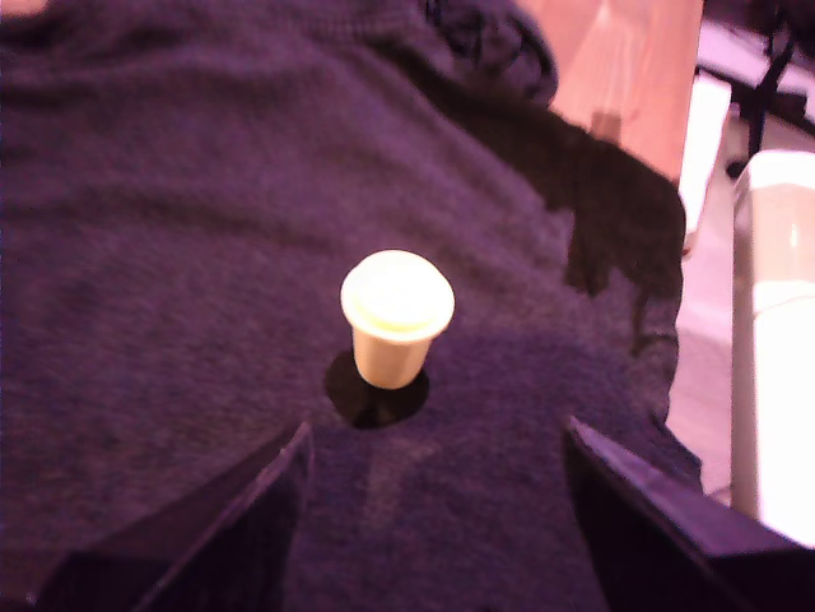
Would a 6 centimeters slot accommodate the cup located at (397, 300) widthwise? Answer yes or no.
yes
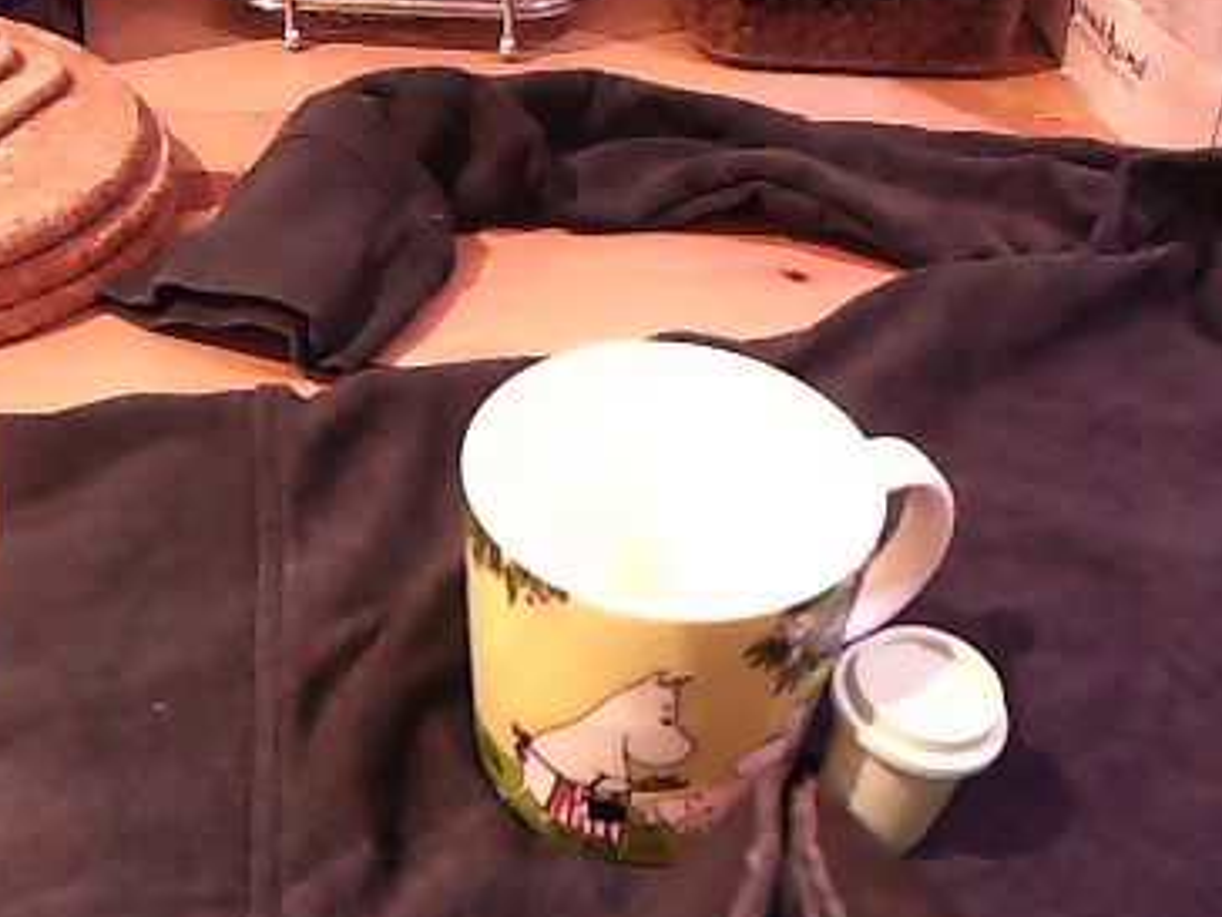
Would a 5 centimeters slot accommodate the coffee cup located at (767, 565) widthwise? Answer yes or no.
no
